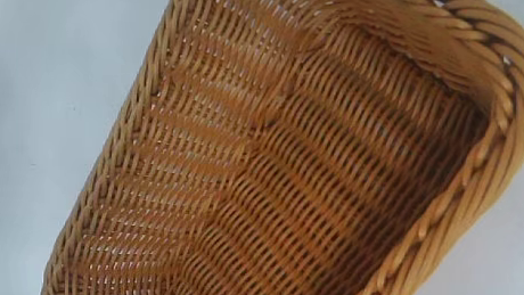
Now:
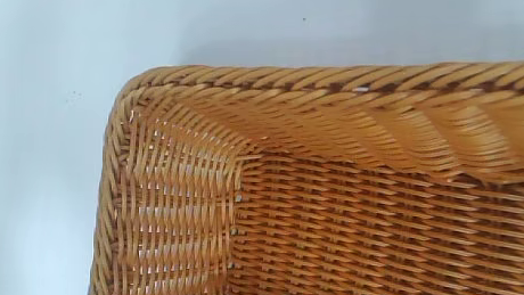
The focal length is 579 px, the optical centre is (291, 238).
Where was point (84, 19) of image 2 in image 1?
[84, 38]
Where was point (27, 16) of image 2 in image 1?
[28, 35]
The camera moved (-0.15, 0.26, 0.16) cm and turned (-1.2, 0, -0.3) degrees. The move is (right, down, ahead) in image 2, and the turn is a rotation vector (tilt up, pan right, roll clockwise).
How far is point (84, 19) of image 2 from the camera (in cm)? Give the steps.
Same point in image 1: (84, 38)
Lens distortion: small
With the camera's turn undone = (84, 38) rotated by (1.2, 0, 0.3) degrees = (84, 23)
Shift in y = 23 - 19 = 4 px, too small to triangulate
Depth by eye ≈ 46.2 cm
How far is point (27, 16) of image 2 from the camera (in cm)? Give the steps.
Same point in image 1: (28, 35)
Lens distortion: small
With the camera's turn undone = (28, 35) rotated by (1.2, 0, 0.3) degrees = (27, 20)
Shift in y = 20 - 16 = 4 px, too small to triangulate
Depth by eye ≈ 51.4 cm
